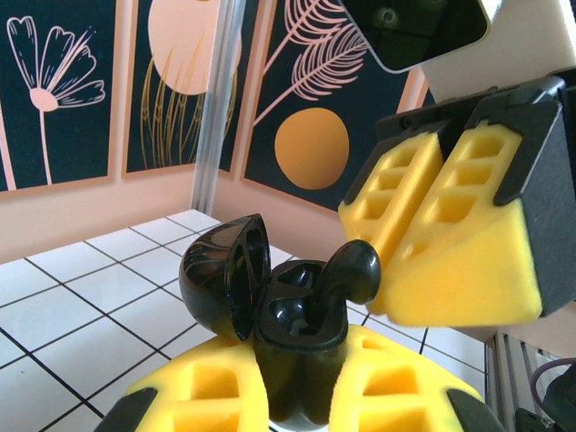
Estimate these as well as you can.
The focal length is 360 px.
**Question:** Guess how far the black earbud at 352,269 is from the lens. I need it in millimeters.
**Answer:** That's 80 millimeters.

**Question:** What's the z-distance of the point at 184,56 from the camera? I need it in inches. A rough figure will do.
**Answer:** Somewhere near 29 inches.

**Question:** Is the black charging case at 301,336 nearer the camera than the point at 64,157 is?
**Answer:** Yes

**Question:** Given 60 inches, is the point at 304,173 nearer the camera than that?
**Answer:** Yes

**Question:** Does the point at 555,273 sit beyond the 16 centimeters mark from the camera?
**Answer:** No

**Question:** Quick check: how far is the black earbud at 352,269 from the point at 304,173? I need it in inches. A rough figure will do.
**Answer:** Best guess: 29 inches.

